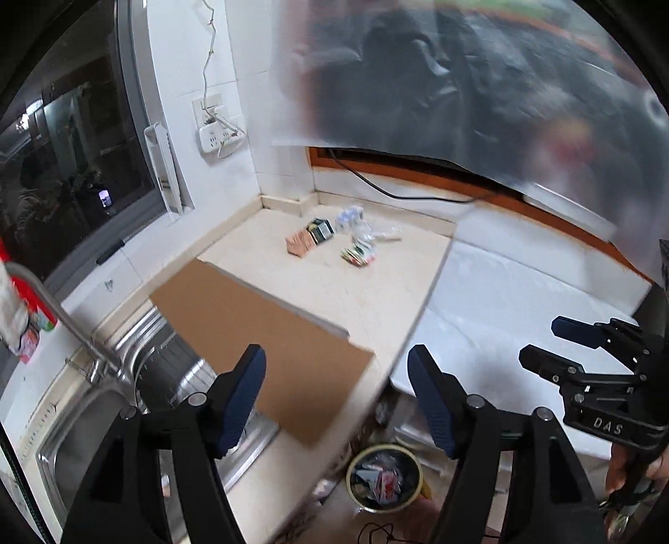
i need the depth for the dark green packet at x=320, y=230
Tell me briefly.
Depth: 566 millimetres.

What distance separates the brown cardboard sheet at x=267, y=335 from the camera? Answer in a sentence.
That's 404 millimetres.

Quick one: depth of the white-blue pack at x=349, y=216? Answer in a sentence.
That's 595 millimetres.

I'd like to know the distance between the beige counter at x=334, y=289 and the white-blue pack at x=349, y=216. Tell me briefly.
About 211 millimetres, straight-line.

The point at x=292, y=336 nearer to the lens than the colourful wrapper at x=358, y=254?
Yes.

distance from camera to the round bin at x=384, y=477? Tell me briefly.
Estimated at 675 millimetres.

Estimate depth: the beige counter at x=334, y=289. Answer in a sentence.
I'd say 475 millimetres.

